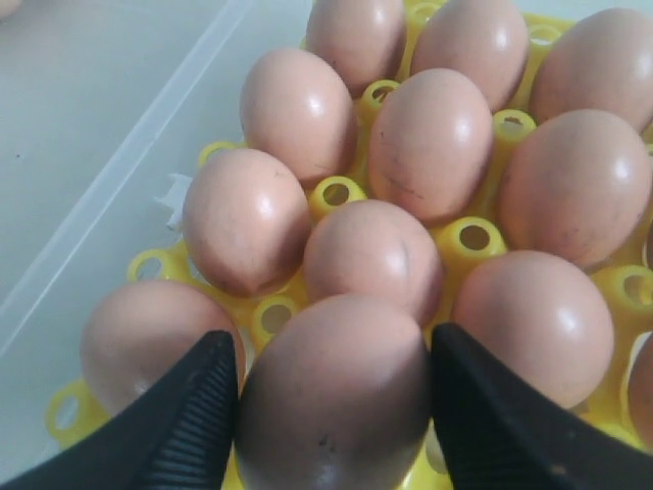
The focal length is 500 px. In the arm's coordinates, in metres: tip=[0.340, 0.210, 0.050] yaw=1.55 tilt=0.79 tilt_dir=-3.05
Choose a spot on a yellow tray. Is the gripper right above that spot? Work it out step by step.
Yellow tray: at (474, 238)
Where the gripper would land: (331, 366)
Error right in the picture ≈ 0.044 m
Error up in the picture ≈ 0.045 m
Picture right, in the arm's axes = (cos(yaw), sin(yaw)) = (cos(1.55), sin(1.55)) = (0.021, 1.000)
Picture up, in the arm's axes = (-sin(yaw), cos(yaw)) = (-1.000, 0.021)
Move = error right × picture right + error up × picture up = 0.044 × (0.021, 1.000) + 0.045 × (-1.000, 0.021) = (-0.044, 0.045) m
Target = tip + move = (0.340, 0.210) + (-0.044, 0.045) = (0.296, 0.255) m
Distance to move = √((-0.044)² + 0.045²) = 0.063 m
Lined up (within 0.02 m)? 0.063 ≥ 0.02, so no
